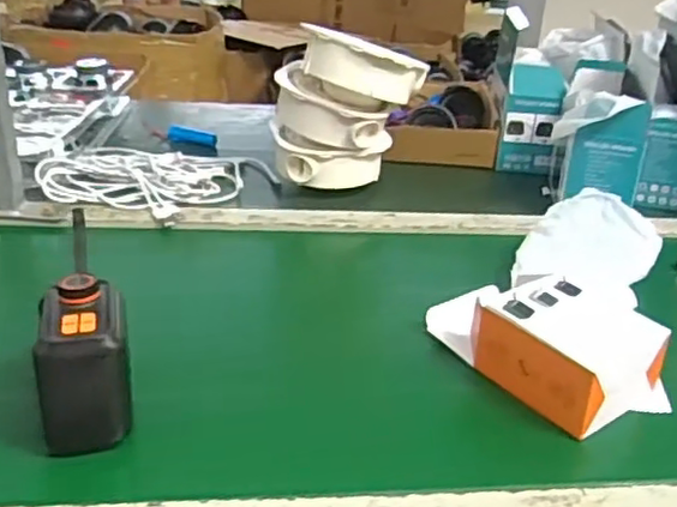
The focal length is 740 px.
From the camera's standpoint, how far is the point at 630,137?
83.5cm

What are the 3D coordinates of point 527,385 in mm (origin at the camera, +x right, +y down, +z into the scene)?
(147, 102, 568)

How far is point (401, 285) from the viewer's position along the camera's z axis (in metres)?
0.86

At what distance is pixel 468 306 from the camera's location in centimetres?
64.6

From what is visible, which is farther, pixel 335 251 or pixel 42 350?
pixel 335 251

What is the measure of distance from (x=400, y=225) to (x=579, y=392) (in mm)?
372

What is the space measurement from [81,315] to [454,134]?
635 millimetres

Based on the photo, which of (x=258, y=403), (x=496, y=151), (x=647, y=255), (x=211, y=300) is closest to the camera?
(x=647, y=255)

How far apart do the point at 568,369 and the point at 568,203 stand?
11.67 inches

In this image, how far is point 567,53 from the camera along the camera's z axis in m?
1.06

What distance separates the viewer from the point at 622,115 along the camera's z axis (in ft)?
2.69

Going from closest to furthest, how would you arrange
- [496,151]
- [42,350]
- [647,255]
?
[42,350], [647,255], [496,151]

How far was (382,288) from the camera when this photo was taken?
87.1 cm

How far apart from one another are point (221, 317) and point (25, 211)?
241 mm

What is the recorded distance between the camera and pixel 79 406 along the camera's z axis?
49.3 cm

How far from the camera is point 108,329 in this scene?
500 millimetres

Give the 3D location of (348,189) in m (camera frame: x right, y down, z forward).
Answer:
(0.014, -0.079, 0.923)

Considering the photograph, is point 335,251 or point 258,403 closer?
point 258,403

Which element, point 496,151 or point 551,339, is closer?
point 551,339

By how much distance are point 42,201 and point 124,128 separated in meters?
0.30

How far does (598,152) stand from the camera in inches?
33.31

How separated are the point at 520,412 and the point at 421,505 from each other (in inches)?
6.39

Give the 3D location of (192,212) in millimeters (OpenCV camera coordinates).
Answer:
(-162, -46, 858)
